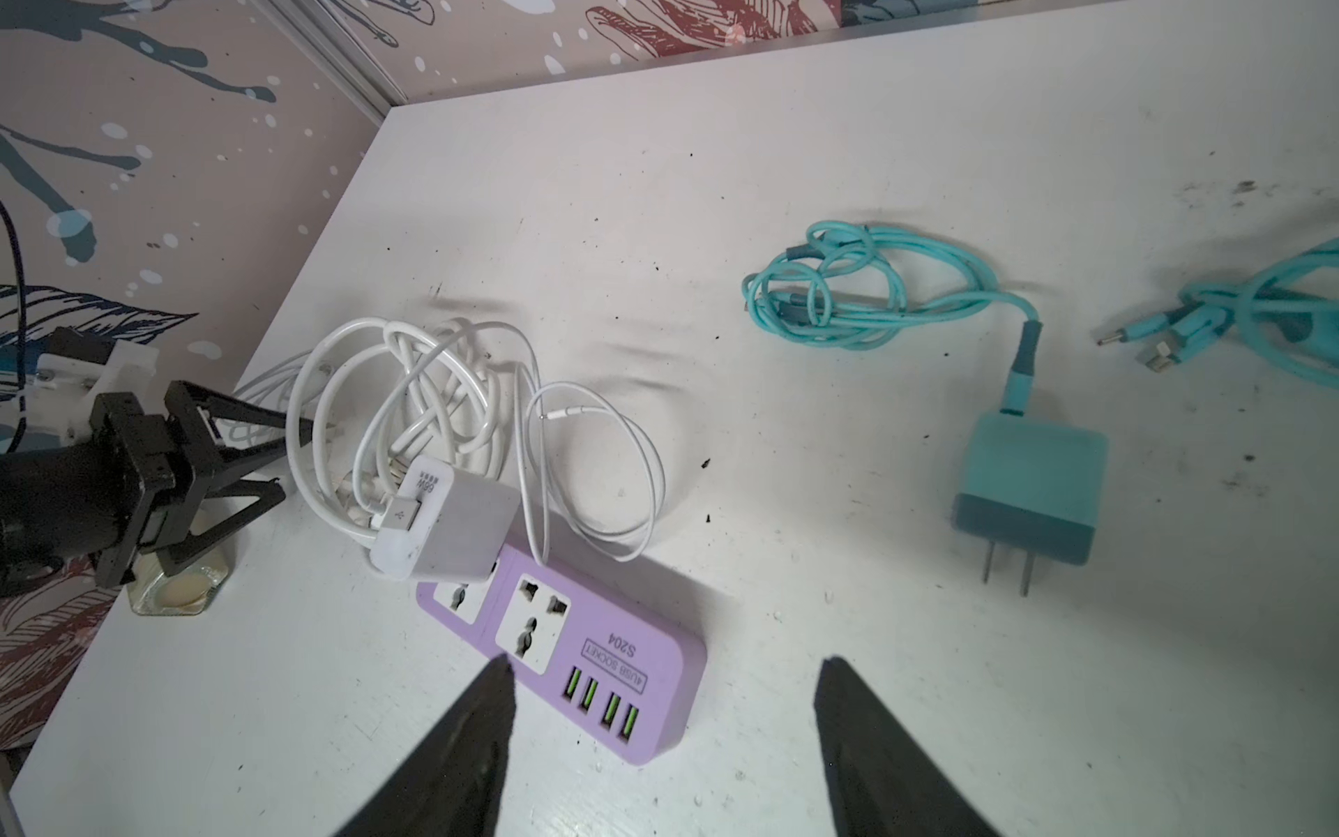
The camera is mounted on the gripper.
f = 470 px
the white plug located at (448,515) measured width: 6 cm
